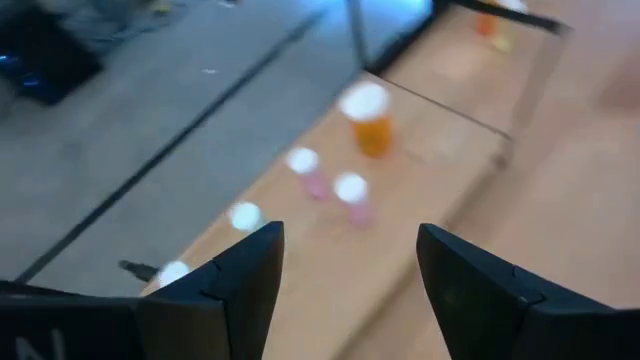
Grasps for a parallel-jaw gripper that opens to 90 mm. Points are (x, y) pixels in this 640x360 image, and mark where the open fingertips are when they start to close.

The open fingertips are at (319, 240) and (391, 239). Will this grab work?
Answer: No

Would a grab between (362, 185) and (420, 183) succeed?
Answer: No

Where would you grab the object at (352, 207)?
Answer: [[332, 210], [379, 196]]

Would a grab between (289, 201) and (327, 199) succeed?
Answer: No

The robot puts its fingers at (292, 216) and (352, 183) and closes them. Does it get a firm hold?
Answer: No

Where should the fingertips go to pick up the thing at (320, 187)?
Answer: [[291, 187], [331, 166]]

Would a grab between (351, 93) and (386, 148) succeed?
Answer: Yes

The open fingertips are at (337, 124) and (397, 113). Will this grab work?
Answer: Yes

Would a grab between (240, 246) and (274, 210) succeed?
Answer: Yes

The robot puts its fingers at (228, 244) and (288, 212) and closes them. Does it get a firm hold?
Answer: Yes

